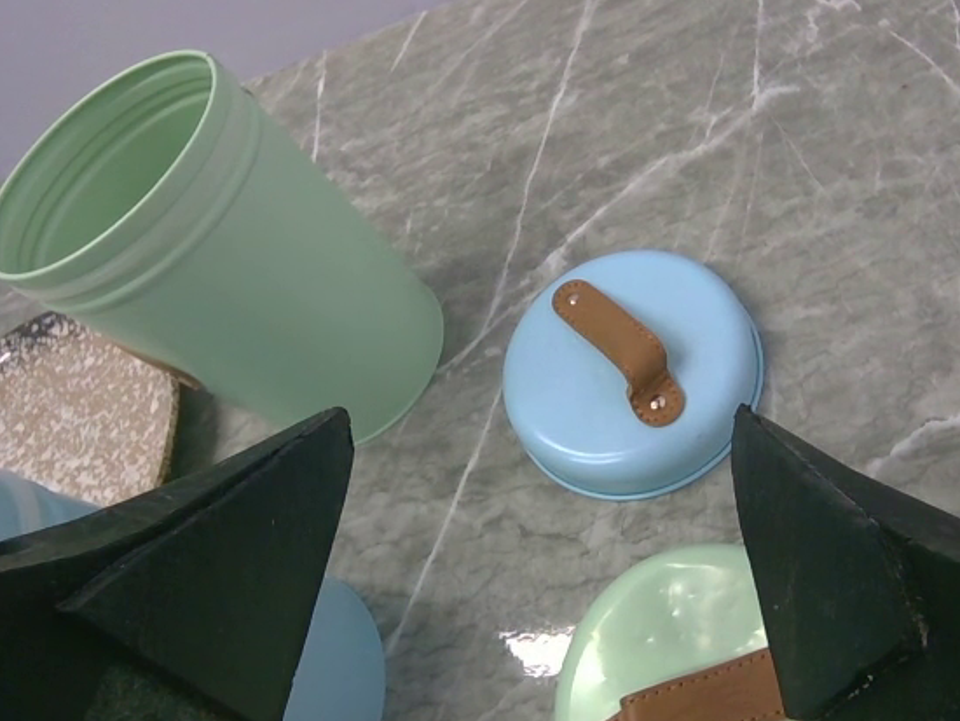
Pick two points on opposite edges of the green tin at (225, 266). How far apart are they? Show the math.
Actual size ≈ 10.0 cm
Opposite edges: (170, 368), (292, 142)
Size in the image = sqrt((292 - 170)^2 + (368 - 142)^2) = 257 px
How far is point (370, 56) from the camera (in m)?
0.516
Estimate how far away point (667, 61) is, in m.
0.389
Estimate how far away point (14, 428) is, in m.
0.438
